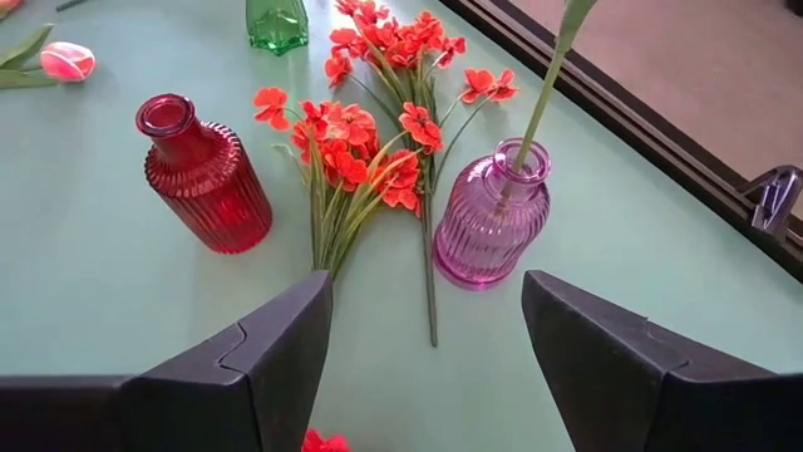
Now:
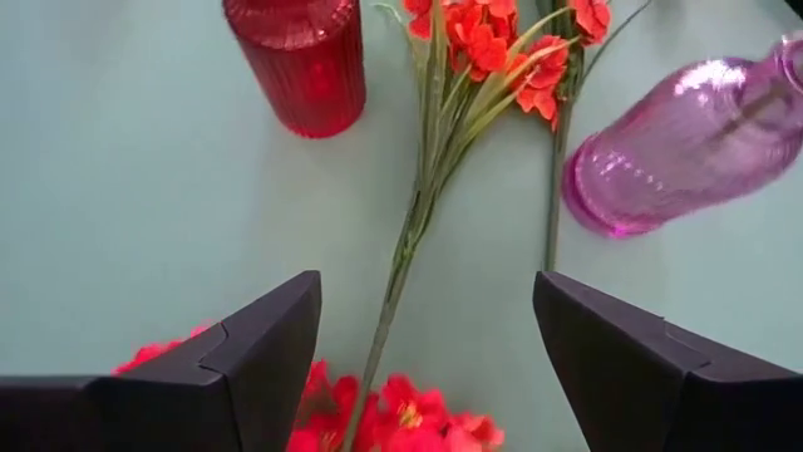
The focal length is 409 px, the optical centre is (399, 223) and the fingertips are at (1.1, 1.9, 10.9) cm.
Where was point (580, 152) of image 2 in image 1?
[437, 230]
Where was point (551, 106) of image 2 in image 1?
[412, 199]
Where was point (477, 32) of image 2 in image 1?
[341, 158]
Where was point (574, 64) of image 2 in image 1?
[424, 167]
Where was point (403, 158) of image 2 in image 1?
[305, 258]
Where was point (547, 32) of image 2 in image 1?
[400, 146]
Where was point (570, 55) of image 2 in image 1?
[420, 161]
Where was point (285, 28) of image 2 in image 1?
[192, 181]
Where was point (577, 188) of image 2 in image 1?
[440, 256]
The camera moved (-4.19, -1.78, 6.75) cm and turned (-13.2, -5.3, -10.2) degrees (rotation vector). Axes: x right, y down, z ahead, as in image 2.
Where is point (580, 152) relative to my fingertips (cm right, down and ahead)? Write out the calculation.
Match in image 1: (437, 230)
Lens distortion: small
Corrected for the turn = (437, 230) rotated by (13.2, 5.3, 10.2) degrees = (483, 145)
Shift in x = 483 - 580 = -97 px
Pixels from centre = 483 - 399 = 84 px
Depth = (focal length * move right - pixels from centre * move ahead) / shift = (409 * (-4.19) - 84 * 6.75) / (-97) = (-1713.71 - 567) / (-97) = -2280.71 / (-97) = 23.5 cm
Right of the camera = (x - centre x) * depth / focal length = (580 - 399) * 23.5 / 409 = 10.4 cm
Down from the camera = (y - centre y) * depth / focal length = (152 - 223) * 23.5 / 409 = -4.1 cm
Offset = (right, down, depth) - fingertips = (10.4, -4.1, 23.5) - (1.1, 1.9, 10.9) = (9.3, -6.0, 12.6) cm
Is that point where the fingertips would close? no
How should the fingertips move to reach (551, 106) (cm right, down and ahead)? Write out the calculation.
Match in image 1: (412, 199)
Lens distortion: small
Corrected for the turn = (412, 199) rotated by (13.2, 5.3, 10.2) degrees = (464, 108)
Shift in x = 464 - 551 = -87 px
Pixels from centre = 464 - 399 = 65 px
Depth = (focal length * move right - pixels from centre * move ahead) / shift = (409 * (-4.19) - 65 * 6.75) / (-87) = (-1713.71 - 438.75) / (-87) = -2152.46 / (-87) = 24.7 cm
Right of the camera = (x - centre x) * depth / focal length = (551 - 399) * 24.7 / 409 = 9.2 cm
Down from the camera = (y - centre y) * depth / focal length = (106 - 223) * 24.7 / 409 = -7.1 cm
Offset = (right, down, depth) - fingertips = (9.2, -7.1, 24.7) - (1.1, 1.9, 10.9) = (8.1, -9.0, 13.8) cm
Is that point where the fingertips would close? no
